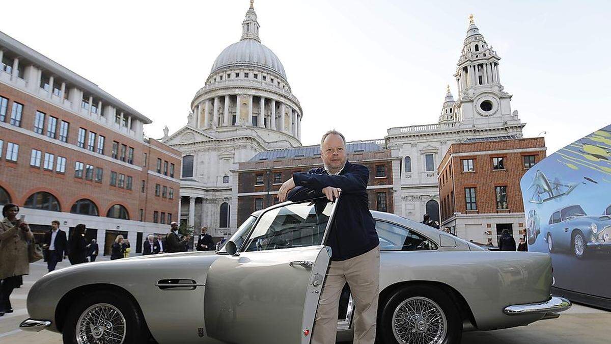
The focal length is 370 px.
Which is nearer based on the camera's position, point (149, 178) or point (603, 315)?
point (603, 315)

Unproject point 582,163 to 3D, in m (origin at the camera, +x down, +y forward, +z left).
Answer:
(-0.16, 6.79, -5.10)

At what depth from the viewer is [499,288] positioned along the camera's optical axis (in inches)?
155

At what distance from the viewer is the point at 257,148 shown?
6844 centimetres

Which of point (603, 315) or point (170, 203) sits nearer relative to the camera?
point (603, 315)

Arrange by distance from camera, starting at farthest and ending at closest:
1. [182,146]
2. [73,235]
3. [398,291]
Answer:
[182,146] → [73,235] → [398,291]

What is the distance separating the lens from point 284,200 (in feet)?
10.1

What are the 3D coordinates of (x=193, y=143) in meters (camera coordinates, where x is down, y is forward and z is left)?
(-5.25, 67.88, 20.56)

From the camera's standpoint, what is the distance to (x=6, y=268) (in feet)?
21.1

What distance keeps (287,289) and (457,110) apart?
64396 millimetres

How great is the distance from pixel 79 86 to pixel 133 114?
6.95 meters

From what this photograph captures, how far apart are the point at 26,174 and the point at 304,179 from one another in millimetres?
32487

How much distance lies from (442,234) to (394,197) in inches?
1366

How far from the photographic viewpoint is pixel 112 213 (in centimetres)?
3631

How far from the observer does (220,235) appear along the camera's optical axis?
59.0 metres

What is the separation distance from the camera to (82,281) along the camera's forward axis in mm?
3795

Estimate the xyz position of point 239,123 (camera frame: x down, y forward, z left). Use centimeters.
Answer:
(-977, 7450, 1332)

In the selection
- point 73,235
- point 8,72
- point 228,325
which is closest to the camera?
point 228,325

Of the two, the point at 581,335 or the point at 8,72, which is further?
the point at 8,72

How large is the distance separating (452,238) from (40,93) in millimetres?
34841

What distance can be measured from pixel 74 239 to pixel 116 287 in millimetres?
5926

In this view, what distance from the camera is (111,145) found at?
36.3 meters

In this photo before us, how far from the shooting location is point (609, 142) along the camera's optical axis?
6.02 m
